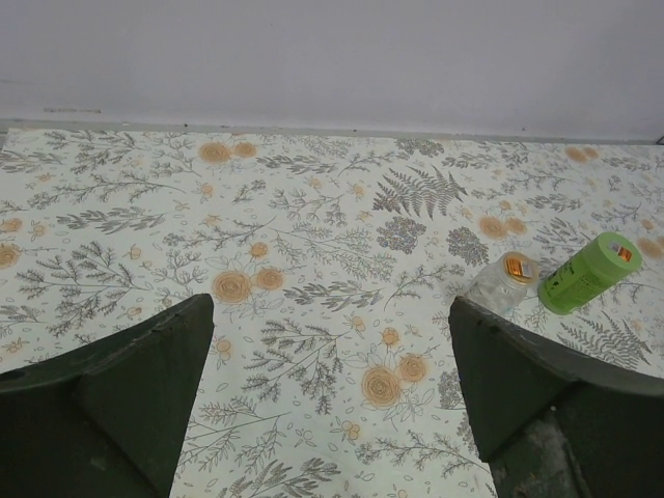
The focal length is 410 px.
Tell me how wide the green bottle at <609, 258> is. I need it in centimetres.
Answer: 5.0 cm
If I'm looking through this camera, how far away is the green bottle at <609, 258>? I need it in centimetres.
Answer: 41.2 cm
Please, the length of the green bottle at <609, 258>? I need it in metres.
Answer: 0.114 m
